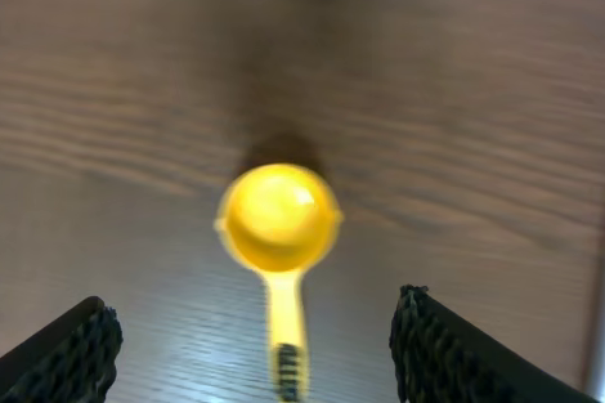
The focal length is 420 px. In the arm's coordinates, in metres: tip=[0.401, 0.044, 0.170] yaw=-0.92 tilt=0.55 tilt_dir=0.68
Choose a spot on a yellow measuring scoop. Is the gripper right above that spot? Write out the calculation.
Yellow measuring scoop: pixel (279, 215)
Where the gripper would land: (258, 252)
Gap right in the image ≈ 0.013 m
Gap up in the image ≈ 0.022 m
Image right, in the arm's axes = (cos(yaw), sin(yaw)) = (cos(-0.92), sin(-0.92)) = (0.606, -0.796)
Image up, in the arm's axes = (-sin(yaw), cos(yaw)) = (0.796, 0.606)
Move = gap right × image right + gap up × image up = 0.013 × (0.606, -0.796) + 0.022 × (0.796, 0.606) = (0.025, 0.003) m
Target = tip + move = (0.401, 0.044) + (0.025, 0.003) = (0.426, 0.047) m
Length of the move = √(0.025² + 0.003²) = 0.025 m
Lined up (within 0.02 m)? 0.025 ≥ 0.02, so no
